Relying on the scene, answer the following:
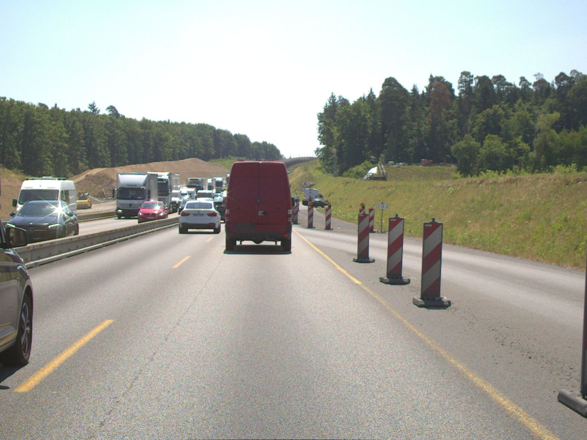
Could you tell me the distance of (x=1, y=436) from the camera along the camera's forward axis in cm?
790

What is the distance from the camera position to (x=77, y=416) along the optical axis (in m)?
8.64

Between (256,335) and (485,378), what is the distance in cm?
368

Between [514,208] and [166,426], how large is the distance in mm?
52619

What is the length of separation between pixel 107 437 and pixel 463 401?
9.61 ft

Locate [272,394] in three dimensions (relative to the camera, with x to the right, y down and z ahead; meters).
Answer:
(-0.16, 1.35, 9.80)

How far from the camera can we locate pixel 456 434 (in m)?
8.20

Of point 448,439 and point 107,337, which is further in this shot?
point 107,337

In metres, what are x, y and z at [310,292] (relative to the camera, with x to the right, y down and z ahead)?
(0.29, 1.16, 20.47)

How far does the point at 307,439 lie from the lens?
25.9 feet

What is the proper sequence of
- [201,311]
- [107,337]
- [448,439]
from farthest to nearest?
[201,311]
[107,337]
[448,439]

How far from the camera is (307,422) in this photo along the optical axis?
8563 millimetres

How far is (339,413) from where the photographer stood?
29.2 feet

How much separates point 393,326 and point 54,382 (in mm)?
5671

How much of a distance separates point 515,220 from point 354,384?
46620mm

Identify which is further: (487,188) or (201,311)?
(487,188)

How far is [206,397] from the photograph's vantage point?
957cm

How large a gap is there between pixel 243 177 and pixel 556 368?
971 inches

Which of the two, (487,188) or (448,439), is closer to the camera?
(448,439)

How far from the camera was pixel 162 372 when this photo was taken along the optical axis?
1087 centimetres

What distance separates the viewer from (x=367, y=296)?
19.6 metres

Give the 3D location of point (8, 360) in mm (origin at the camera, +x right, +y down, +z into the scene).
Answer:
(-2291, 1124, 10093)

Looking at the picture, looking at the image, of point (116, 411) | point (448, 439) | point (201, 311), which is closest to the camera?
point (448, 439)
